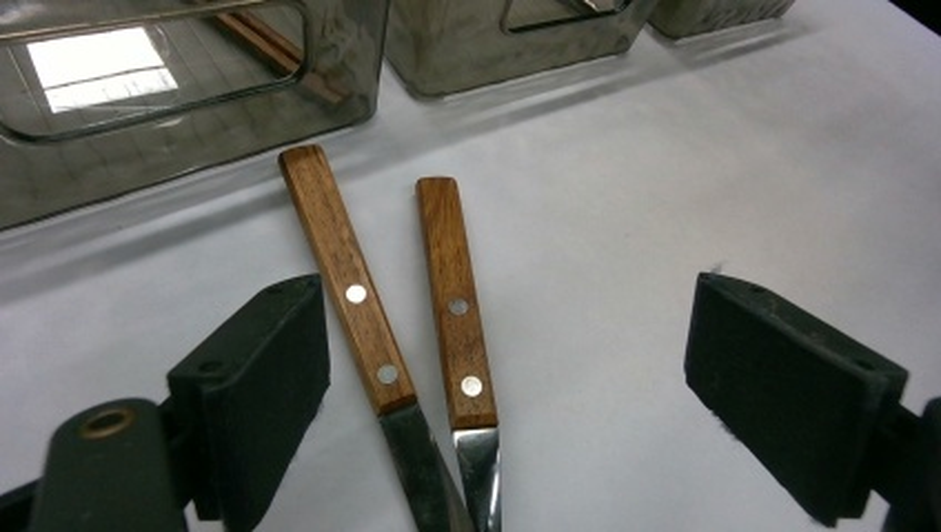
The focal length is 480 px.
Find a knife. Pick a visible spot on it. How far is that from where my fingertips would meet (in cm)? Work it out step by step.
Where the fingertips would meet: pixel (511, 298), depth ~ 11.4 cm
Knife: pixel (429, 493), depth ~ 13.4 cm
Ahead = object depth - fingertip depth = 13.4 - 11.4 = 2.0 cm
Right of the fingertips ~ -2.1 cm
Down from the fingertips ~ 5.6 cm
Straight-line distance = sqrt(ahead**2 + right**2 + down**2) = sqrt(2.0**2 + (-2.1)**2 + 5.6**2) = 6.3 cm
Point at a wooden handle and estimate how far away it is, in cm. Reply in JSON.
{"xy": [305, 169], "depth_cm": 16.8}
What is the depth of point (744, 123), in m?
0.28
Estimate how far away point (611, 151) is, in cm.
23.6
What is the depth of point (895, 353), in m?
0.21
